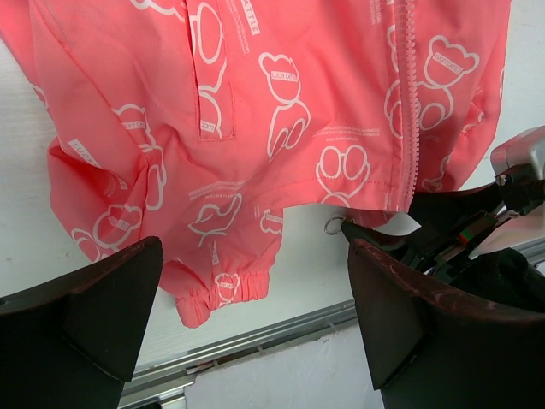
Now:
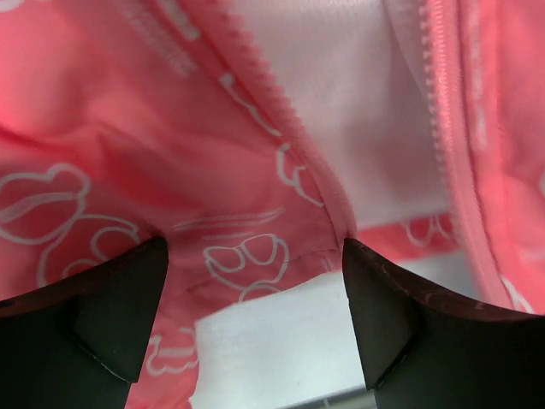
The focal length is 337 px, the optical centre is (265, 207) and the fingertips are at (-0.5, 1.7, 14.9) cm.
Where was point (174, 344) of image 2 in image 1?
[274, 214]
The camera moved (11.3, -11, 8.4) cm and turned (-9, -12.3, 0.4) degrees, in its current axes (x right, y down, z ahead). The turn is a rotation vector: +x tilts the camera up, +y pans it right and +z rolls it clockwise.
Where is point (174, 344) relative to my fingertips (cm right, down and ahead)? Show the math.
Match in image 1: (274, 214)
Lens distortion: small
Without the rotation = (274, 214) rotated by (9, 12.3, -0.4) degrees = (348, 160)
Disparity in y = 160 − 344 = -184 px
Pixels from centre = 160 − 207 = -47 px
Depth = (focal length × move down − pixels from centre × move ahead) ÷ disparity = (337 × (-11) − (-47) × 8.4) ÷ (-184) = (-3707 − (-394.8)) ÷ (-184) = -3312.2 ÷ (-184) = 18.0 cm
Right of the camera = (x − centre x) × depth ÷ focal length = (174 − 265) × 18.0 ÷ 337 = -4.9 cm
Down from the camera = (y − centre y) × depth ÷ focal length = (344 − 207) × 18.0 ÷ 337 = 7.3 cm
From the fingertips = (right, down, depth) − fingertips = (-4.9, 7.3, 18.0) − (-0.5, 1.7, 14.9) = (-4.4, 5.6, 3.1) cm
Between the fingers? no
